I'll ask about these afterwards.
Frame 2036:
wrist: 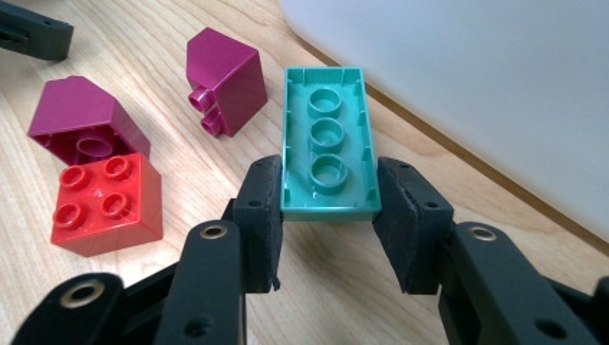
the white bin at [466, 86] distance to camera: 4.3 inches
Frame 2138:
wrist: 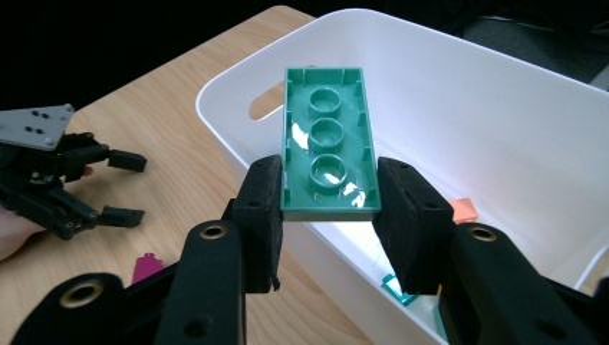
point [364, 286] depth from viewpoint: 5.7 inches
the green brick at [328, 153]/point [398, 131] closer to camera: the green brick at [328, 153]
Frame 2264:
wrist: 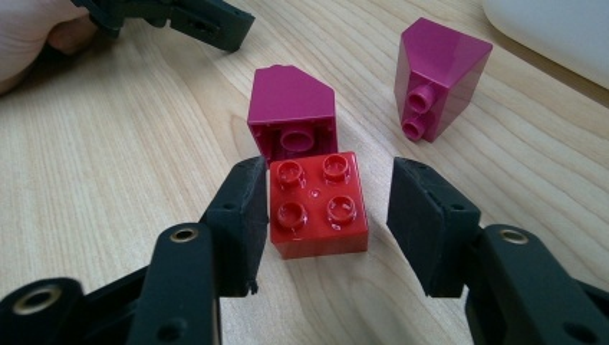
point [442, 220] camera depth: 2.7 inches
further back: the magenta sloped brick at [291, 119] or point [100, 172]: point [100, 172]
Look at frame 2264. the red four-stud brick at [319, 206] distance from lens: 4.1 inches
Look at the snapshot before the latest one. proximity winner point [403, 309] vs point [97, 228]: point [403, 309]
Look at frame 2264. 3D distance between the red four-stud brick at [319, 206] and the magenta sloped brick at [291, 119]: 1.2 inches
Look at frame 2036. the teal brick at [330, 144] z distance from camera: 3.9 inches
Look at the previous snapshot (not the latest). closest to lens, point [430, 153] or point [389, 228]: point [389, 228]
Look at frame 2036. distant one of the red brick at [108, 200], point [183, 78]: point [183, 78]
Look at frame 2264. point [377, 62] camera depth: 6.4 inches
